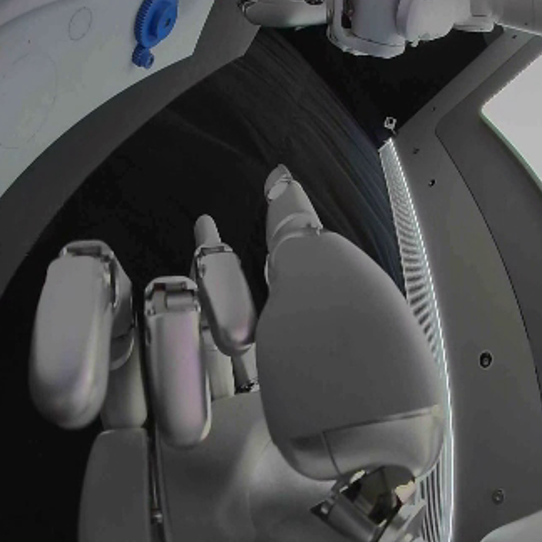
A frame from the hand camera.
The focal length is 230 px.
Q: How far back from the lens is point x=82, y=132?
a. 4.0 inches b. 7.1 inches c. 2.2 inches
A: b. 7.1 inches
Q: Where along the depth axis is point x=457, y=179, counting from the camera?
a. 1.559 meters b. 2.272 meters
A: a. 1.559 meters
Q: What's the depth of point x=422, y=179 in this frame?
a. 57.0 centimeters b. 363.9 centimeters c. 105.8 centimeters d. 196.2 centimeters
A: d. 196.2 centimeters
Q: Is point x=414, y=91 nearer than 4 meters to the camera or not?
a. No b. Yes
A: b. Yes
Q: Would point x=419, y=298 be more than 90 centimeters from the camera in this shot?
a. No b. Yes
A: b. Yes
